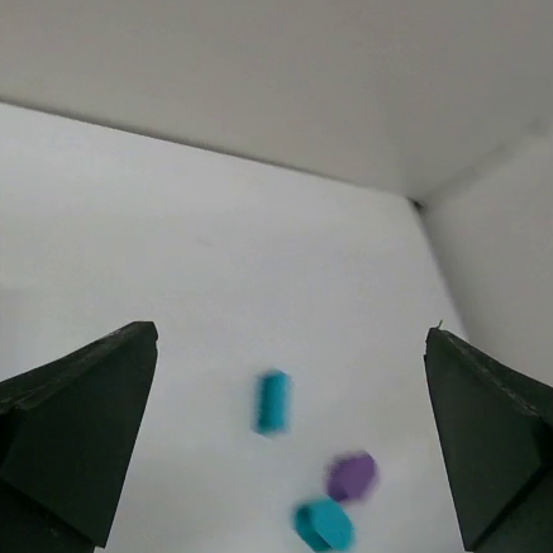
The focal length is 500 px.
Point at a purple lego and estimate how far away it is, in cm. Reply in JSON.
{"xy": [353, 472], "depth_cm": 55.4}
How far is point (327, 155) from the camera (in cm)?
77.7
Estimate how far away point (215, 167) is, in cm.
67.0
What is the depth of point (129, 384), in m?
0.130
